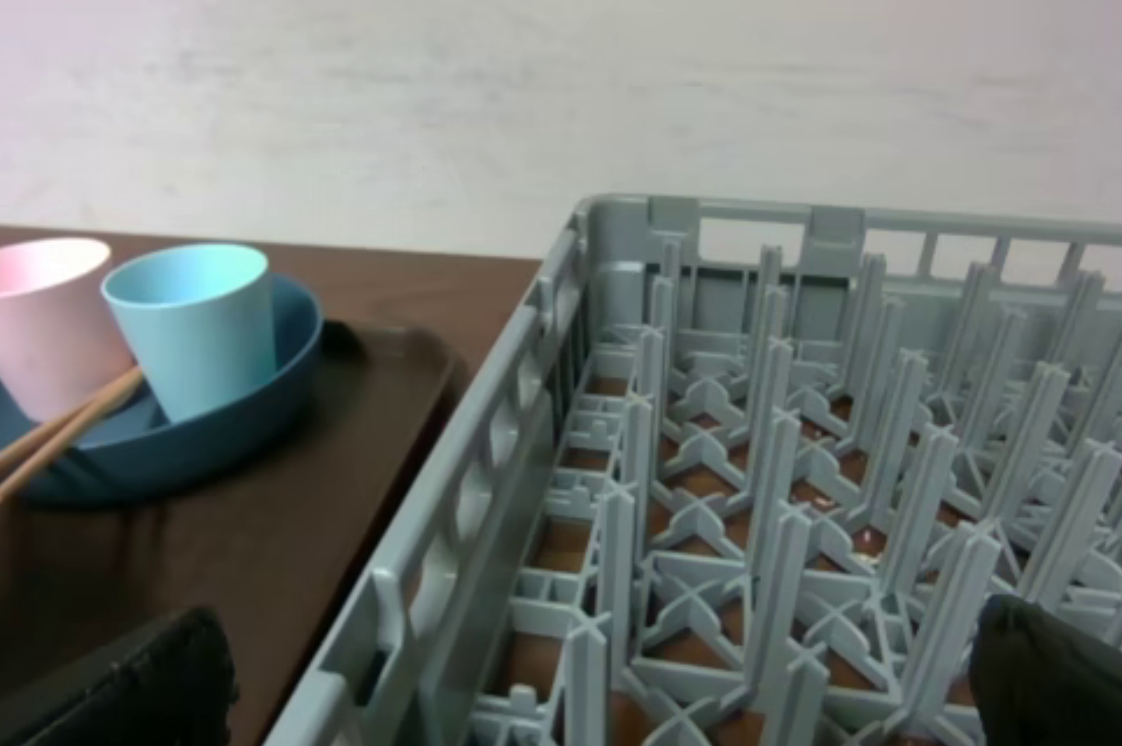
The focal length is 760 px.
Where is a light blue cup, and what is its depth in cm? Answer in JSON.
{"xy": [204, 362], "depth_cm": 36.9}
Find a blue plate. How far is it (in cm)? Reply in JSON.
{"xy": [141, 455], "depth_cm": 33.4}
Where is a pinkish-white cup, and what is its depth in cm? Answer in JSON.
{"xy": [22, 292], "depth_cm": 35.6}
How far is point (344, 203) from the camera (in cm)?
62.8
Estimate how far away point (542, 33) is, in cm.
54.0
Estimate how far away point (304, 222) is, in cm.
64.2
